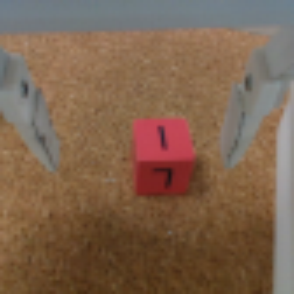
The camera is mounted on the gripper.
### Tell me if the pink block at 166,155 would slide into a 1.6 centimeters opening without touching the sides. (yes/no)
No

